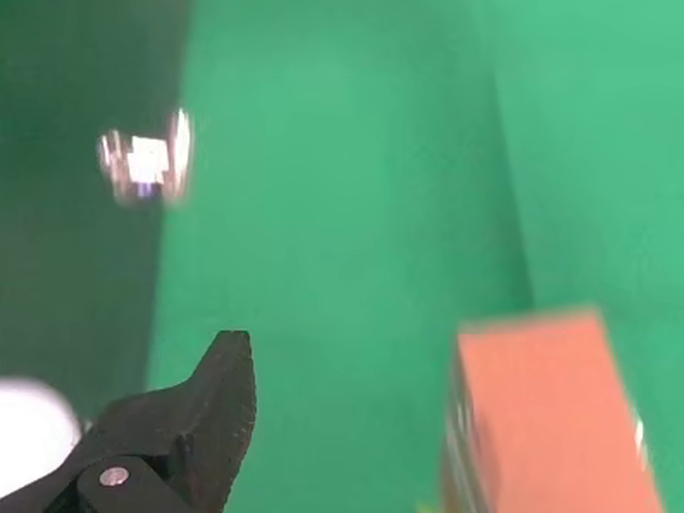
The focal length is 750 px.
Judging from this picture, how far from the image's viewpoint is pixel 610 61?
63.1 cm

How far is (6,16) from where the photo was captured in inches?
29.41

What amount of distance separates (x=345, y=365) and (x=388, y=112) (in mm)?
234

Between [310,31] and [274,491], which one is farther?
[310,31]

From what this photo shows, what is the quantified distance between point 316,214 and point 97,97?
230 mm

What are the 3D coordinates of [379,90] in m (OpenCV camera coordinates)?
(0.034, -0.139, 0.645)

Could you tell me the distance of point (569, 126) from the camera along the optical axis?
1.973ft

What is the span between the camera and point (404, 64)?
0.657m

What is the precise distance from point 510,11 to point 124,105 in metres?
0.342

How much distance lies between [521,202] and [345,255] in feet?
0.455

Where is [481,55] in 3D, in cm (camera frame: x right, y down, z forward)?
(12.2, -17.3, 65.2)

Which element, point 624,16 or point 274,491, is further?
point 624,16

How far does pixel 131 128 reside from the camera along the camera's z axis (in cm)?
64.8

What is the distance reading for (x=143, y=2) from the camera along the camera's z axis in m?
0.731

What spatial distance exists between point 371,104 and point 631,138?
0.215 meters

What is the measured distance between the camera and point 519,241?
0.541m

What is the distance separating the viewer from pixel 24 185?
630 mm

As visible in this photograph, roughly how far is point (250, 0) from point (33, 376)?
1.247 ft

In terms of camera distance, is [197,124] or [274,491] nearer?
[274,491]

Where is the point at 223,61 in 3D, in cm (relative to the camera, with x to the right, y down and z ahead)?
(-9.8, -16.6, 67.7)

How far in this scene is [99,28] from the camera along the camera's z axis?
2.366 ft
